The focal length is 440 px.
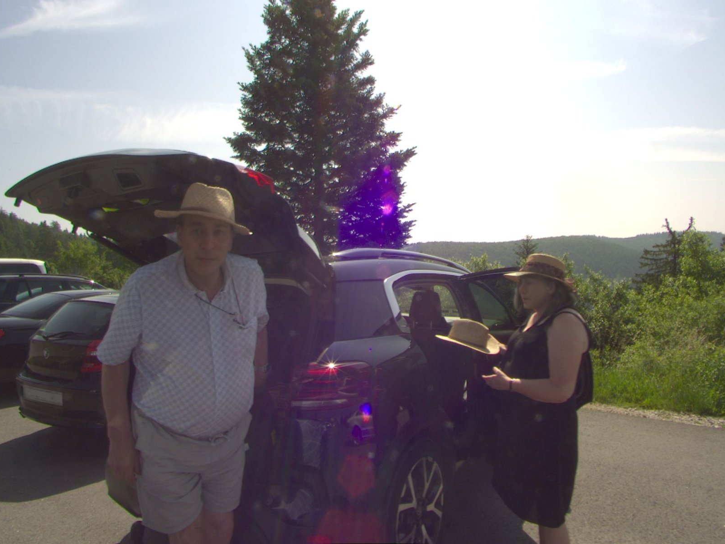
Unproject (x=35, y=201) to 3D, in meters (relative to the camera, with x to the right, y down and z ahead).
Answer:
(-1.40, -0.29, 1.94)

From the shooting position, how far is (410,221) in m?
14.2

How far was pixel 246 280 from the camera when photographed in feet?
5.11

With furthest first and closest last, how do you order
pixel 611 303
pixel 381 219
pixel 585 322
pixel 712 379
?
pixel 611 303 → pixel 381 219 → pixel 712 379 → pixel 585 322

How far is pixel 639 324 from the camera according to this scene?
15.0m

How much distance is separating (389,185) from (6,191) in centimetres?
1146

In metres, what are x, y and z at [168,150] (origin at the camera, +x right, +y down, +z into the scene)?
(-0.61, -0.37, 1.43)

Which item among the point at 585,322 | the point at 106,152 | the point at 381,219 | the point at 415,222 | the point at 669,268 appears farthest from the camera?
the point at 669,268

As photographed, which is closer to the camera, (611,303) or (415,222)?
(415,222)

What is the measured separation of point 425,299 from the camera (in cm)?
333

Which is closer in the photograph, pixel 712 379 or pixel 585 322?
pixel 585 322

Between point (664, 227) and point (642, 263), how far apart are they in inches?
181

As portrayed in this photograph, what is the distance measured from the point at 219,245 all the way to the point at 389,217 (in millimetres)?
11407

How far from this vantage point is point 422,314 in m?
3.36

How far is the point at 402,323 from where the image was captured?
228 cm

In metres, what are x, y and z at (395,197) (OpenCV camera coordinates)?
(0.95, -2.04, 12.80)

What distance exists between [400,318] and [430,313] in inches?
40.0

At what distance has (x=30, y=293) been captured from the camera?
8.58 m

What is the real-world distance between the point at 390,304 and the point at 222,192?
1205 millimetres

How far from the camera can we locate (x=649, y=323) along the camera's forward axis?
43.5 ft

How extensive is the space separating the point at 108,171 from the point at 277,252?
2.11 ft

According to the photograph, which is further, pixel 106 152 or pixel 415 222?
pixel 415 222

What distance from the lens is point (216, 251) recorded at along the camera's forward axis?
5.48ft
